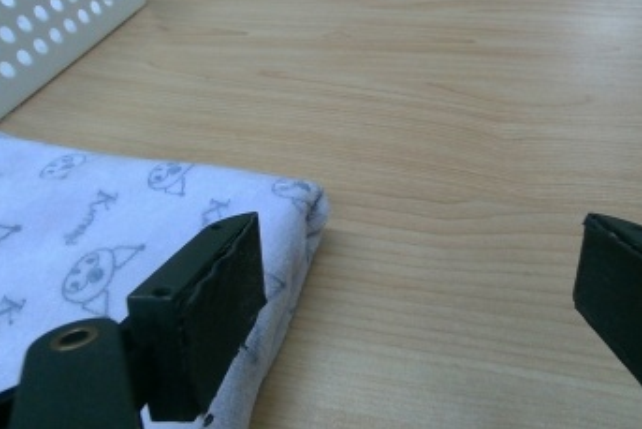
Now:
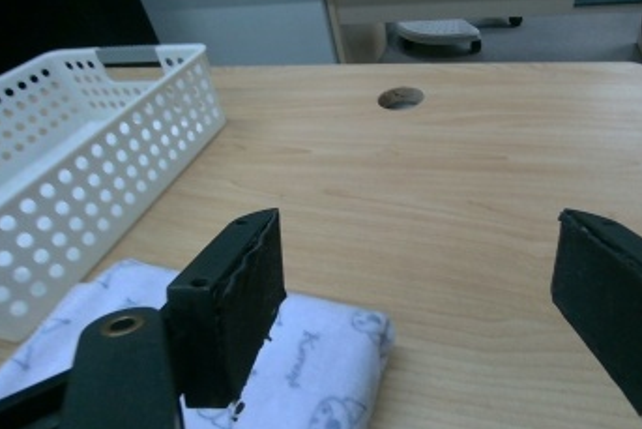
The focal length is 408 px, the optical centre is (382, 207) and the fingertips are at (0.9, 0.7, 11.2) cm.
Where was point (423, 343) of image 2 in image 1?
[366, 227]
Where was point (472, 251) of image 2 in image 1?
[429, 133]
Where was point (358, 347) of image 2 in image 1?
[277, 214]
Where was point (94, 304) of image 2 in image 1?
out of view
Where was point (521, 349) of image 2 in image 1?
[481, 231]
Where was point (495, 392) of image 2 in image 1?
[448, 276]
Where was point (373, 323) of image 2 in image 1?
[299, 189]
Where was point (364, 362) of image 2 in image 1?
[283, 230]
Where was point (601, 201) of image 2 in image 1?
[577, 84]
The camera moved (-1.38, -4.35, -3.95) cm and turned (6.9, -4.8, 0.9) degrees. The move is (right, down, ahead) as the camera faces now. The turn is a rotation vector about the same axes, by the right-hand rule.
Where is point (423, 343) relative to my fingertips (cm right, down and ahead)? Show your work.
Same point in image 1: (366, 227)
Lens distortion: small
Corrected for the turn = (366, 227) rotated by (-6.9, 4.8, -0.9) degrees = (401, 277)
Shift in y = 277 - 343 = -66 px
Pixels from centre = 277 - 207 = 70 px
Depth = (focal length · move down - pixels from centre · move ahead) / shift = (408 · (-4.35) - 70 · (-3.95)) / (-66) = (-1774.8 - (-276.5)) / (-66) = -1498.3 / (-66) = 22.7 cm
Right of the camera = (x - centre x) · depth / focal length = (423 - 382) · 22.7 / 408 = 2.3 cm
Down from the camera = (y - centre y) · depth / focal length = (343 - 207) · 22.7 / 408 = 7.6 cm
Offset = (right, down, depth) - fingertips = (2.3, 7.6, 22.7) - (0.9, 0.7, 11.2) = (1.4, 6.9, 11.5) cm
Between the fingers? no
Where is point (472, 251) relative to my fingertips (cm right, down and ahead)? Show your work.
Same point in image 1: (429, 133)
Lens distortion: small
Corrected for the turn = (429, 133) rotated by (-6.9, 4.8, -0.9) degrees = (462, 181)
Shift in y = 181 - 251 = -70 px
Pixels from centre = 181 - 207 = -26 px
Depth = (focal length · move down - pixels from centre · move ahead) / shift = (408 · (-4.35) - (-26) · (-3.95)) / (-70) = (-1774.8 - 102.7) / (-70) = -1877.5 / (-70) = 26.8 cm
Right of the camera = (x - centre x) · depth / focal length = (472 - 382) · 26.8 / 408 = 5.9 cm
Down from the camera = (y - centre y) · depth / focal length = (251 - 207) · 26.8 / 408 = 2.9 cm
Offset = (right, down, depth) - fingertips = (5.9, 2.9, 26.8) - (0.9, 0.7, 11.2) = (5.0, 2.2, 15.6) cm
Between the fingers? no
